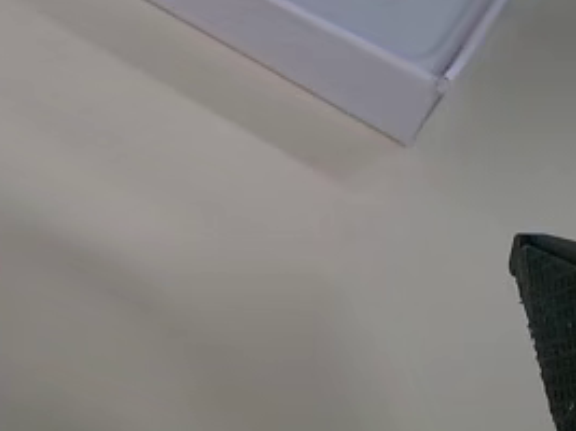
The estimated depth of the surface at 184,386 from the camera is 14.7 cm.
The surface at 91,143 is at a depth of 18.0 cm.
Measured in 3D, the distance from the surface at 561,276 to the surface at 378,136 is 11.1 cm.
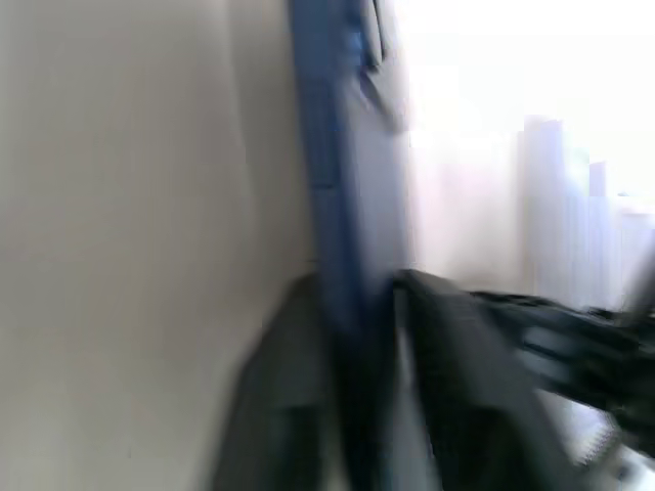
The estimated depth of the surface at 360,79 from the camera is 8.6 cm.
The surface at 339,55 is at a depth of 7.2 cm.
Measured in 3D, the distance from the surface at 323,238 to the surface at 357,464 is 4.2 cm.
